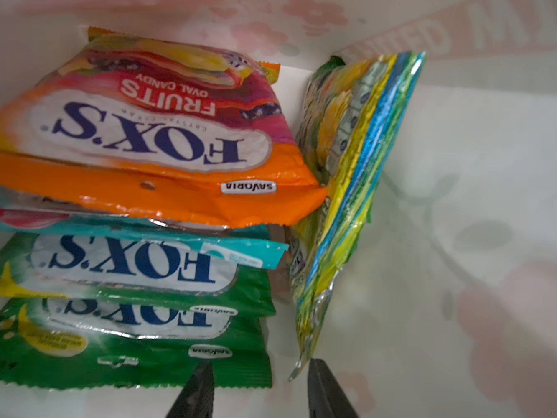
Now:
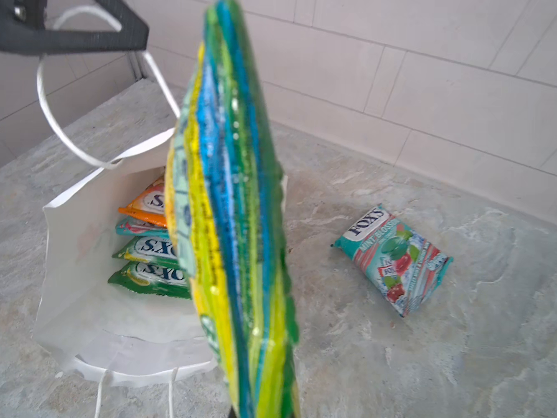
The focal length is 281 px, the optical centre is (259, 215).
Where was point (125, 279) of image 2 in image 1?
[14, 351]
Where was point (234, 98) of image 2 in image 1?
moved
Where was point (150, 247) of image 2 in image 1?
[76, 258]
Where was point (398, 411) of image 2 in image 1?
out of view
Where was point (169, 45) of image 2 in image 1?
out of view
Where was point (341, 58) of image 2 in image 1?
out of view
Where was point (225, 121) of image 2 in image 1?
moved
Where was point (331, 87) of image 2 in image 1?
out of view
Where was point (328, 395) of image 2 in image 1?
out of view
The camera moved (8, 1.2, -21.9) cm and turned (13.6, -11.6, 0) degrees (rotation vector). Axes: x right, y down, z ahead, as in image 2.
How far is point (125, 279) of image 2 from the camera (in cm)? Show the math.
In image 1: (14, 351)
Lens distortion: small, but non-square pixels can throw off triangulation
Depth ~ 34.9 cm
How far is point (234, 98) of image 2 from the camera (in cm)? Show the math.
In image 1: it moved, so can't triangulate
Depth ~ 6.1 cm
